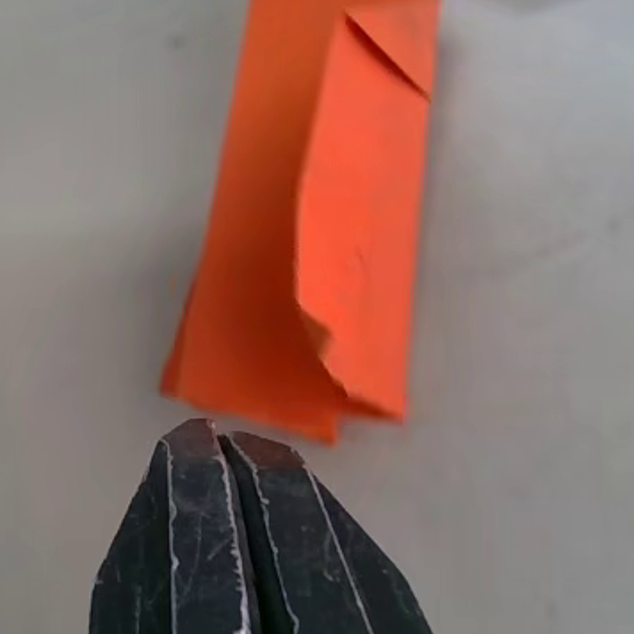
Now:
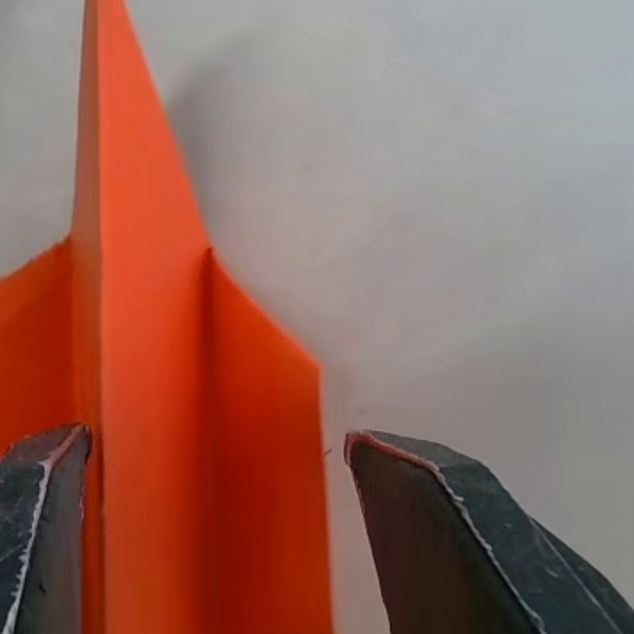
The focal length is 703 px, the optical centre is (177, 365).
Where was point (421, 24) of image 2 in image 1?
out of view
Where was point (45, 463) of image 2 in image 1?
on the gripper
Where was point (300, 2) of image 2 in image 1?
out of view
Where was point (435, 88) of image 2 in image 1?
out of view
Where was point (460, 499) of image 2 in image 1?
on the gripper
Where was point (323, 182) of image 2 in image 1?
out of view
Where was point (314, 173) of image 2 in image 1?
out of view
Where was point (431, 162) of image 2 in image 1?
out of view
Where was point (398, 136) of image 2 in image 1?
out of view
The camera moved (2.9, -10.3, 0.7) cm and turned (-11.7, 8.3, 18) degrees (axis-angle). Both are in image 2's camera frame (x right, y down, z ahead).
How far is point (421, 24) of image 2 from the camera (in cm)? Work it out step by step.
Same point in image 1: out of view, so can't triangulate
Depth ≈ 14.4 cm
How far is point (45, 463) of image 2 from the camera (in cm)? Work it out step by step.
Same point in image 1: it moves with the camera, so can't triangulate
Depth ≈ 7.8 cm
